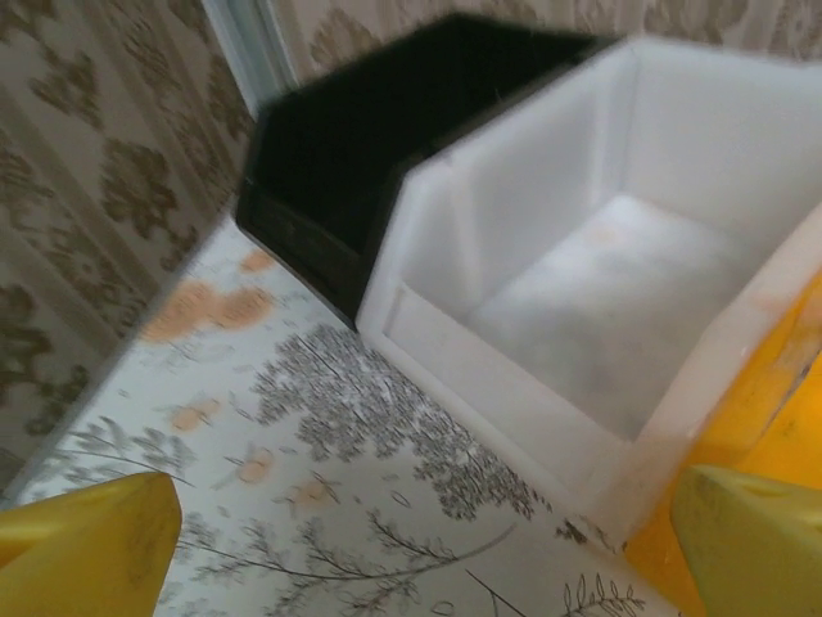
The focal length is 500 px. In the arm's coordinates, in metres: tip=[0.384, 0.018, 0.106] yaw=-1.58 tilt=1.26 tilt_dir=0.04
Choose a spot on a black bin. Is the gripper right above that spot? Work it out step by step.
Black bin: at (335, 144)
Where the gripper would land: below the image
Offset right in the image: about -0.053 m
Offset up in the image: about 0.228 m
Image right, in the arm's axes = (cos(yaw), sin(yaw)) = (cos(-1.58), sin(-1.58)) = (-0.009, -1.000)
Image up, in the arm's axes = (-sin(yaw), cos(yaw)) = (1.000, -0.009)
Move = offset right * image right + offset up * image up = -0.053 * (-0.009, -1.000) + 0.228 * (1.000, -0.009) = (0.228, 0.051) m
New position = tip + move = (0.384, 0.018) + (0.228, 0.051) = (0.612, 0.069) m
Distance to move = sqrt(0.228^2 + 0.051^2) = 0.234 m
Lined up (within 0.02 m)? 0.234 >= 0.02, so no
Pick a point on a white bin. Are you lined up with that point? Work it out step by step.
White bin: at (567, 288)
Where the gripper would land: below the image
Offset right in the image: about 0.058 m
Offset up in the image: about 0.136 m
Image right, in the arm's axes = (cos(yaw), sin(yaw)) = (cos(-1.58), sin(-1.58)) = (-0.009, -1.000)
Image up, in the arm's axes = (-sin(yaw), cos(yaw)) = (1.000, -0.009)
Move = offset right * image right + offset up * image up = 0.058 * (-0.009, -1.000) + 0.136 * (1.000, -0.009) = (0.135, -0.059) m
New position = tip + move = (0.384, 0.018) + (0.135, -0.059) = (0.519, -0.041) m
Distance to move = sqrt(0.135^2 + (-0.059)^2) = 0.147 m
Lined up (within 0.02 m)? 0.147 >= 0.02, so no
